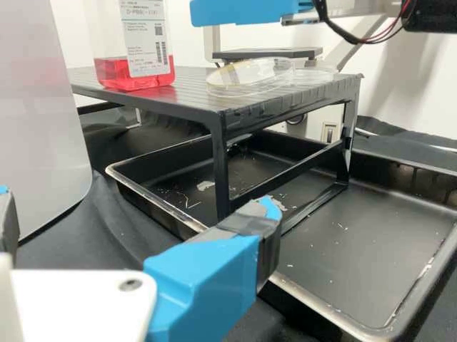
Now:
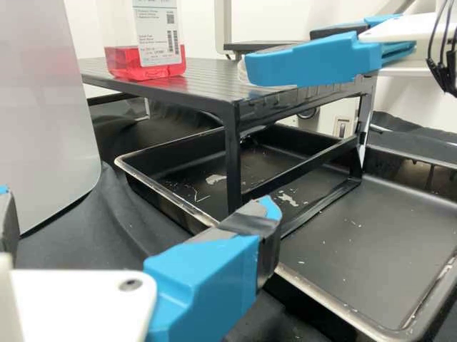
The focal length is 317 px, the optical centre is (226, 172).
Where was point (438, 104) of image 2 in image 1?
[421, 109]
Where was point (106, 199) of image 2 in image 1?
[97, 208]
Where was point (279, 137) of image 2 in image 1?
[268, 143]
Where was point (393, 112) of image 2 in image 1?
[379, 116]
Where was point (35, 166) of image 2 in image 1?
[25, 176]
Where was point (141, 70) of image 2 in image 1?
[130, 81]
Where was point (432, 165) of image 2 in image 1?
[415, 168]
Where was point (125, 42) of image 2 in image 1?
[114, 53]
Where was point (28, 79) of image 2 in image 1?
[18, 91]
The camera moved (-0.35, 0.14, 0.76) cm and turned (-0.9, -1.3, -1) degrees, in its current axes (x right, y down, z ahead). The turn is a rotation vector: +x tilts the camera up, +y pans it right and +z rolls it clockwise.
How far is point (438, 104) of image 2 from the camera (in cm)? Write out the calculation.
In image 1: (421, 109)
Lens distortion: too large to triangulate
Depth by eye ≈ 61.0 cm
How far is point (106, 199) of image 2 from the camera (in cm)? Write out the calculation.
In image 1: (97, 208)
Lens distortion: small
With the camera's turn undone = (97, 208) rotated by (0.9, 1.3, 1) degrees = (105, 200)
Shift in x = 105 - 106 = -1 px, too small to triangulate
Depth by eye ≈ 36.2 cm
